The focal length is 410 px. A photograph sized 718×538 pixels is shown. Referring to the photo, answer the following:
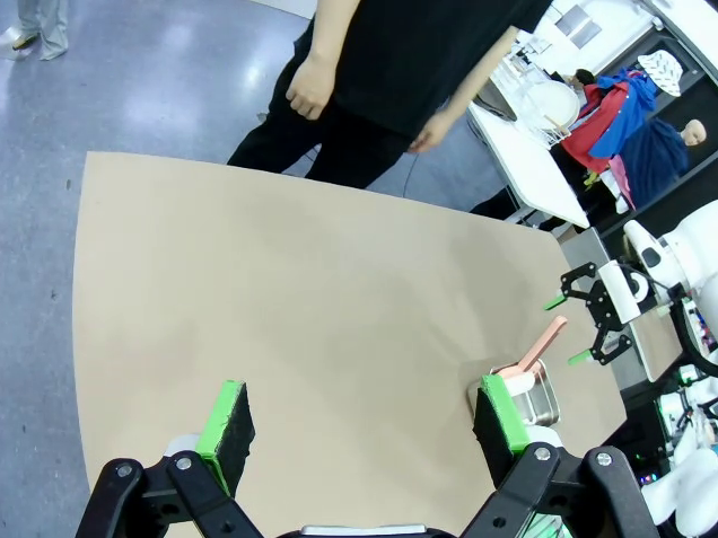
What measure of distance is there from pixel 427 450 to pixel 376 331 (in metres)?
0.179

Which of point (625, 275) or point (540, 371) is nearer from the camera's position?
point (625, 275)

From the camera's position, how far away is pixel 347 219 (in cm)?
63.5

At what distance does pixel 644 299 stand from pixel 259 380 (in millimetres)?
495

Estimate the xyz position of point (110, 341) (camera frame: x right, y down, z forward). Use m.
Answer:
(-0.246, 0.070, 0.349)

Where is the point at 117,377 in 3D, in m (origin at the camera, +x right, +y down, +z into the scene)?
(-0.232, 0.103, 0.337)

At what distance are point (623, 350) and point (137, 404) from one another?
0.609 metres

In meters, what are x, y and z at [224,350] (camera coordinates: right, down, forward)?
(-0.145, 0.087, 0.419)

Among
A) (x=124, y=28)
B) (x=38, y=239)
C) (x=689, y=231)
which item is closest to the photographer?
(x=689, y=231)

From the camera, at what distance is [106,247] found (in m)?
0.390

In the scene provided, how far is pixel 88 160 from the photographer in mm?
420

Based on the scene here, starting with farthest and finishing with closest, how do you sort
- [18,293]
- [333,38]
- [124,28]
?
[124,28] → [18,293] → [333,38]

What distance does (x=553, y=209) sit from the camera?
4.317 feet

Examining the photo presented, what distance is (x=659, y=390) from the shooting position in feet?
5.229

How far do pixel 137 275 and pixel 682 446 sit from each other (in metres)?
2.291

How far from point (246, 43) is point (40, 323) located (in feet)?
6.608

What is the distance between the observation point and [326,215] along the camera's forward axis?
61.2 cm

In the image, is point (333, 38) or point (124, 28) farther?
point (124, 28)

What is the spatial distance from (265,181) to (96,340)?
0.330m

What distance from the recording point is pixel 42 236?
1027 mm

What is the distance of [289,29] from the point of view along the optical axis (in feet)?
8.429

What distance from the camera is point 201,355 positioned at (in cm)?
40.1
